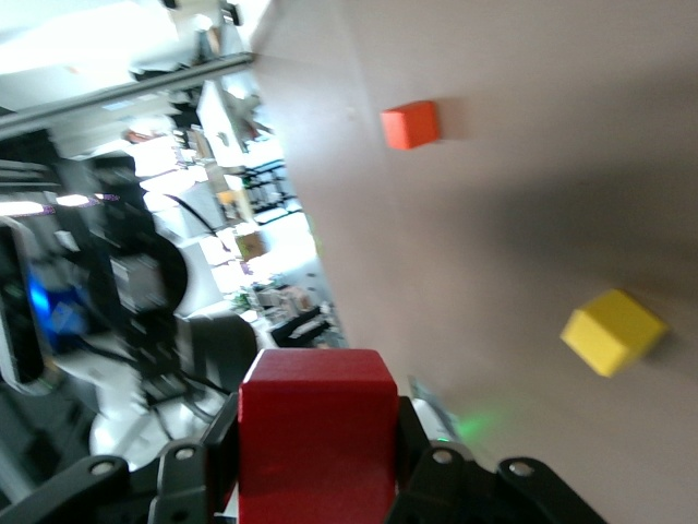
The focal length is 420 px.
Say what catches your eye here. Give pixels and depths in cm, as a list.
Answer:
- red block (316, 438): 13.0 cm

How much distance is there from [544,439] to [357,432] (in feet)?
1.904

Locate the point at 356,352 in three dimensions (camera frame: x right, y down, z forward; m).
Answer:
(0.002, 0.035, 0.166)

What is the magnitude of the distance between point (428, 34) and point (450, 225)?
24.9 cm

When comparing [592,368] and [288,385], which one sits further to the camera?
[592,368]

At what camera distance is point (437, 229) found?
65.0 centimetres

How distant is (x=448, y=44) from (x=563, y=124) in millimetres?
171

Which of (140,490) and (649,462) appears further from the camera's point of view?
(649,462)

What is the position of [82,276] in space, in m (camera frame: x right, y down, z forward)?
(-0.156, 0.007, 0.242)

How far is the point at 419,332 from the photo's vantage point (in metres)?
0.892

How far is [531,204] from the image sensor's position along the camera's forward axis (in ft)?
1.455

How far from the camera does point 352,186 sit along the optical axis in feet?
2.996

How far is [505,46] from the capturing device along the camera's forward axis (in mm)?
393

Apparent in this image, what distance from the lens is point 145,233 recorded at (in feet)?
0.809

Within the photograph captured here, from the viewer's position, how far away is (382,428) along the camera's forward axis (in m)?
0.131

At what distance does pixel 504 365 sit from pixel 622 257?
0.303 m

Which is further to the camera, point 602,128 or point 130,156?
point 602,128

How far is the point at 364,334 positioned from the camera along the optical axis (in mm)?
1334
